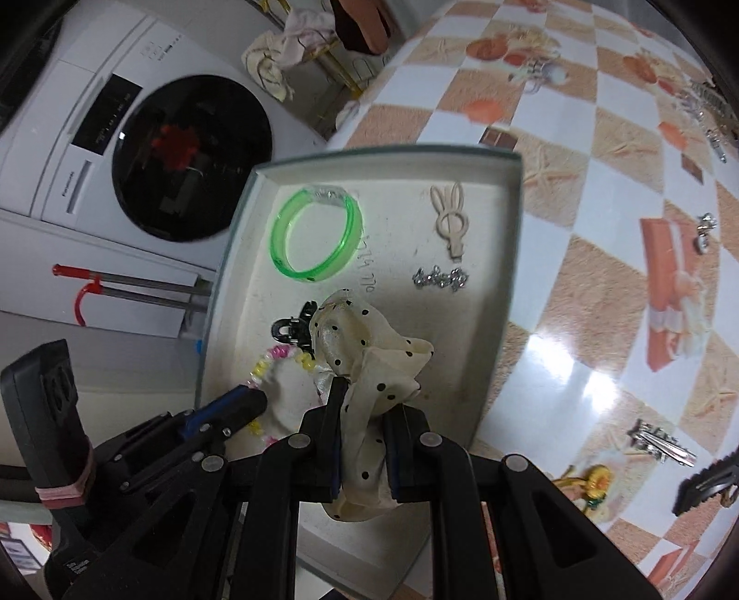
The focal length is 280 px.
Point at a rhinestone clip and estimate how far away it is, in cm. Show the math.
Position in the image: (441, 278)
Edges: (413, 275), (467, 280)
Span in the image = sqrt((467 - 413)^2 + (280 - 275)^2) = 54 px
Real span ≈ 3.2 cm
Depth = focal length * real span / span in the image = 280 * 3.2 / 54 = 16.6 cm
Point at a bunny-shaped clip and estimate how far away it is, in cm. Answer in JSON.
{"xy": [451, 222], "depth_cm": 16.2}
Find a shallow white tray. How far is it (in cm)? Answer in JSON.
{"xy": [504, 259], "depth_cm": 14.5}
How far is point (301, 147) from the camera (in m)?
0.85
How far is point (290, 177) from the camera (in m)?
0.22
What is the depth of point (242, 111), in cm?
61.2
